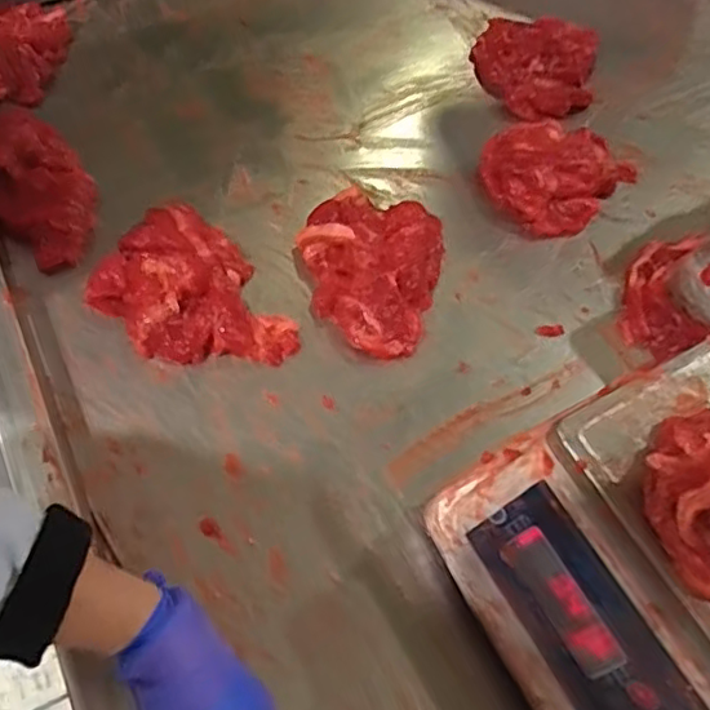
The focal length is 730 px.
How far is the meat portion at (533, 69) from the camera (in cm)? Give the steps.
Endpoints: (468, 58), (596, 58)
Physical size: about 14.5 cm
Size in pixels = 596 - 468 = 128 px
Distance from the camera = focal length * physical size / size in pixels = 730 * 14.5 / 128 = 82.7 cm
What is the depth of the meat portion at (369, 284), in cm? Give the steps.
Endpoints: (358, 188), (358, 352)
Physical size: about 15.1 cm
Size in pixels = 352 - 188 = 164 px
Distance from the camera = focal length * physical size / size in pixels = 730 * 15.1 / 164 = 67.2 cm
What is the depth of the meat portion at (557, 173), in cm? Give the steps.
Endpoints: (477, 175), (637, 175)
Physical size: about 16.4 cm
Size in pixels = 637 - 477 = 160 px
Distance from the camera = focal length * physical size / size in pixels = 730 * 16.4 / 160 = 74.8 cm
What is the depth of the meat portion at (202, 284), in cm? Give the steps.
Endpoints: (134, 225), (280, 364)
Physical size: about 17.4 cm
Size in pixels = sqrt((280 - 134)^2 + (364 - 225)^2) = 202 px
Distance from the camera = focal length * physical size / size in pixels = 730 * 17.4 / 202 = 62.9 cm
